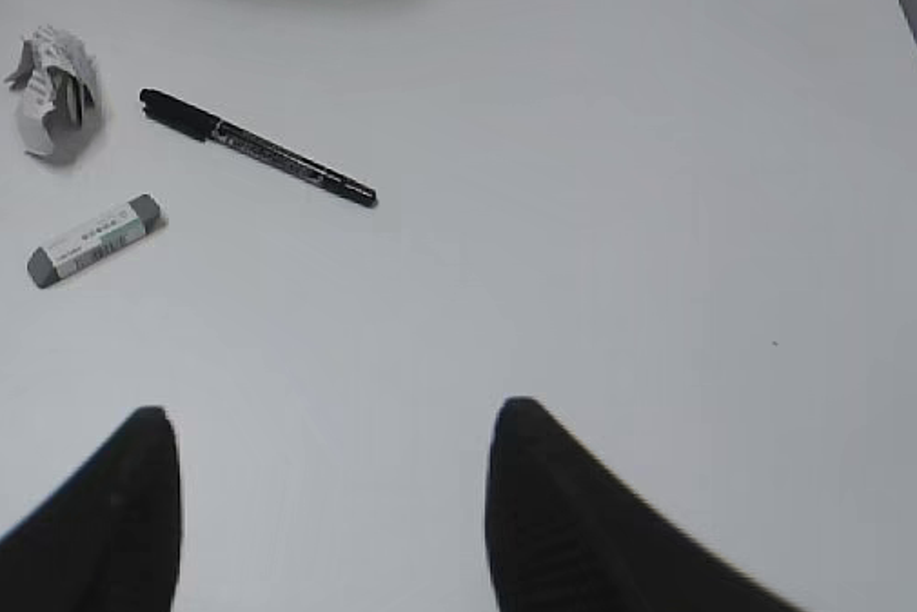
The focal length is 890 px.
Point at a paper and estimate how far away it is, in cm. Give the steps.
Location: (55, 73)
Edge pixels: (39, 28), (64, 125)
Apparent size = sqrt((64 - 39)**2 + (125 - 28)**2) = 100 px
Real size ~ 5.0 cm
Distance from the camera = focal length * real size / apparent size = 890 * 5.0 / 100 = 44.5 cm
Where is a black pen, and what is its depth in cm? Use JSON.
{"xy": [171, 111], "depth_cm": 45.5}
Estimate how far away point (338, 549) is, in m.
0.334
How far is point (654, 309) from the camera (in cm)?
39.3
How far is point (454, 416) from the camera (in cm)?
36.4
